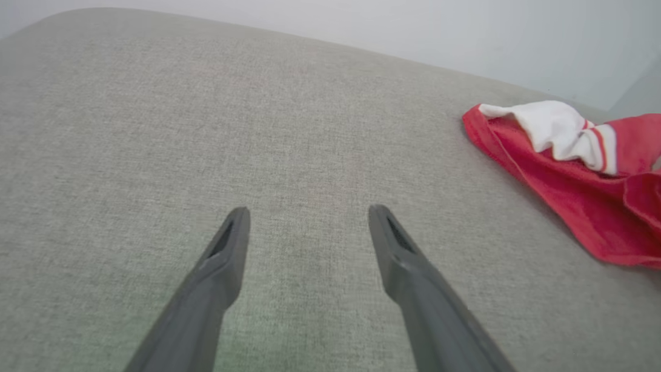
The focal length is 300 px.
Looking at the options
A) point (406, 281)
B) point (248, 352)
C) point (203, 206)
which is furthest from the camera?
point (203, 206)

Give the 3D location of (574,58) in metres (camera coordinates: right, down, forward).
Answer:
(0.486, -0.254, 0.590)

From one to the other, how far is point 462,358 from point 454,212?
0.15 meters

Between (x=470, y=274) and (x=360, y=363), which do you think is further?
(x=470, y=274)

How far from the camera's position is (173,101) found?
0.714 ft

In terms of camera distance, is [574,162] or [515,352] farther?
[574,162]

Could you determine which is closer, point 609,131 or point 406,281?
point 406,281

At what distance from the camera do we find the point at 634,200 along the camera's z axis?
0.20 m

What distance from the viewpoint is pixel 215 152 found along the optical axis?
191 millimetres

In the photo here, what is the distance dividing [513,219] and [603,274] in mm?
64

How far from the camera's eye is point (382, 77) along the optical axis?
31.1cm

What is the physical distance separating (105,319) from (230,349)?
5.6 cm

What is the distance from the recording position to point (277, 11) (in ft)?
1.58

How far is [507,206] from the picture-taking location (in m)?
0.22

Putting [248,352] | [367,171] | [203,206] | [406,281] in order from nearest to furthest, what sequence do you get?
[406,281]
[248,352]
[203,206]
[367,171]

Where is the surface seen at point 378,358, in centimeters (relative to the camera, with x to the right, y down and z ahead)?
(2.2, 7.9, 14.2)

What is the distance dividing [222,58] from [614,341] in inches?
14.07

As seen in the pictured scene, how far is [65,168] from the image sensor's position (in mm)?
161

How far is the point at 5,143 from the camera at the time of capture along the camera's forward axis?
0.16 meters

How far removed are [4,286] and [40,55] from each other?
233 mm

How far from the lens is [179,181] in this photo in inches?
6.74

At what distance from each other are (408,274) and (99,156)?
0.19 m

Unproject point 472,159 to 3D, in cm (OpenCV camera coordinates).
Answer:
(11.3, -2.2, 24.2)
